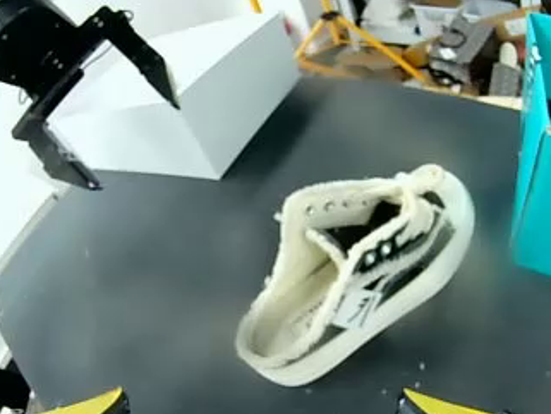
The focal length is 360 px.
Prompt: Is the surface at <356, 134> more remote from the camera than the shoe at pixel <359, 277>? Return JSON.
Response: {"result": true}

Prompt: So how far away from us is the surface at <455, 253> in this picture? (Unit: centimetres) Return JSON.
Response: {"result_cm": 29.3}

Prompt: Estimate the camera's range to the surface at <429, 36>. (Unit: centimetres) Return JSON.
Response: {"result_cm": 201.5}

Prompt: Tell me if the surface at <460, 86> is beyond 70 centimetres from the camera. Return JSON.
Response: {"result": true}

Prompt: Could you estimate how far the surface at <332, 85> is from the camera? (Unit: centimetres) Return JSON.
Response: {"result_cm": 61.4}

